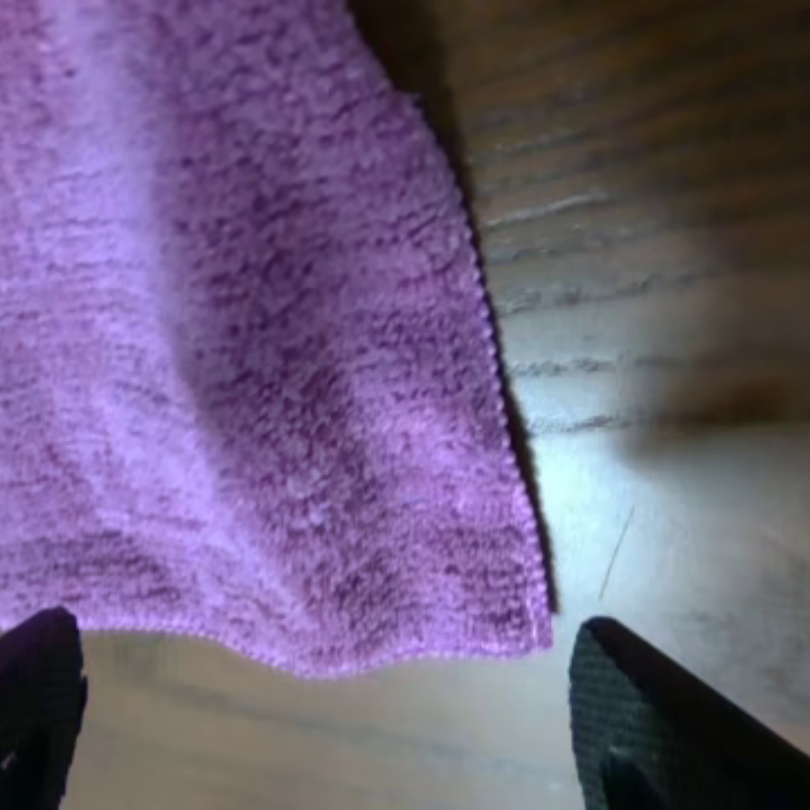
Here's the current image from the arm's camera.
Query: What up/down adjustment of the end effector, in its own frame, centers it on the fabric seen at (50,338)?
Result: up 0.022m
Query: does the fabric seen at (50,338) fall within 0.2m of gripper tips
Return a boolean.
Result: true
